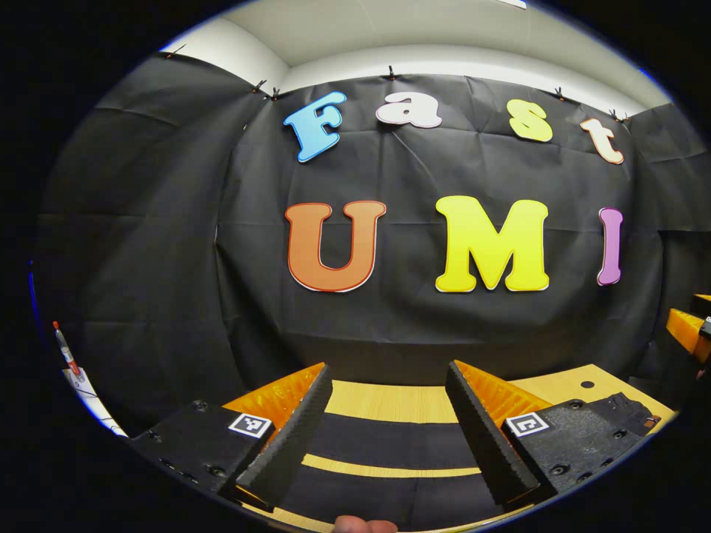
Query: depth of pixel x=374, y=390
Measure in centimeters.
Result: Roughly 59.0 cm.
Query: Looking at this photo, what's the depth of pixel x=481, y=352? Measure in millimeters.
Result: Roughly 567 mm.
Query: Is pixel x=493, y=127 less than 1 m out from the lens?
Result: Yes.
